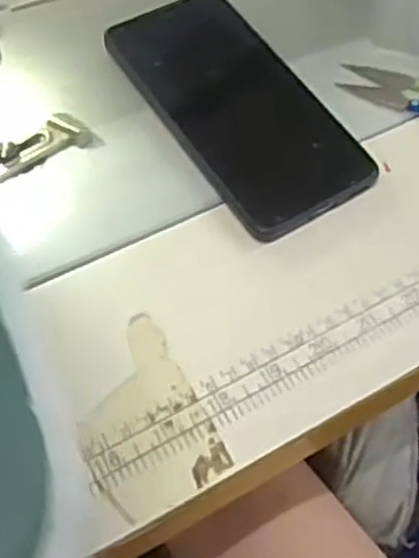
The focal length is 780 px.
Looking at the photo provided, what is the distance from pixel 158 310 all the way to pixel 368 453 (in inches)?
8.60

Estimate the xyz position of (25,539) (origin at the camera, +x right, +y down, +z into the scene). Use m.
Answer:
(-0.052, 0.074, 0.236)

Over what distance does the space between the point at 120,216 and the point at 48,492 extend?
17.5 centimetres

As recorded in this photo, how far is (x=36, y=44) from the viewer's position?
444 millimetres

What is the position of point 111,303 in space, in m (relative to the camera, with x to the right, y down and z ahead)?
(-0.044, 0.011, 0.366)

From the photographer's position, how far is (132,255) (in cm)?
38.2

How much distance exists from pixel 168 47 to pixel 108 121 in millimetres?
51

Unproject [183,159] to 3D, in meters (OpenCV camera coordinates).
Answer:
(-0.013, -0.062, 0.406)

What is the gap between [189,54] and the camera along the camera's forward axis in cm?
41.0

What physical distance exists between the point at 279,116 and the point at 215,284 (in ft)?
0.32

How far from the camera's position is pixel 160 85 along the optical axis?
406mm

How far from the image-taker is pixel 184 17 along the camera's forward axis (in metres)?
0.42

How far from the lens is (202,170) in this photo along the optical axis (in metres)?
0.39

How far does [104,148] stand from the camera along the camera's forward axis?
41.0cm

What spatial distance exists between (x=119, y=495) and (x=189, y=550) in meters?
0.20

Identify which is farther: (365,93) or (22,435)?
(365,93)

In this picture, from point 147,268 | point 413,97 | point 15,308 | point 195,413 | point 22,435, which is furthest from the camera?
point 413,97

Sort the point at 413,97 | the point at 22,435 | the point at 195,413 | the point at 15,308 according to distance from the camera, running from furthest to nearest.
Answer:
the point at 413,97
the point at 195,413
the point at 15,308
the point at 22,435

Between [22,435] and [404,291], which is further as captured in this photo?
[404,291]

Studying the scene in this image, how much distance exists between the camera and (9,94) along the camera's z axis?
43.0cm

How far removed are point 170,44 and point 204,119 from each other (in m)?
0.05

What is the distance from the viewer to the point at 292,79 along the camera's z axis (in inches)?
16.37

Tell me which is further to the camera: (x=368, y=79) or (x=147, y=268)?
(x=368, y=79)
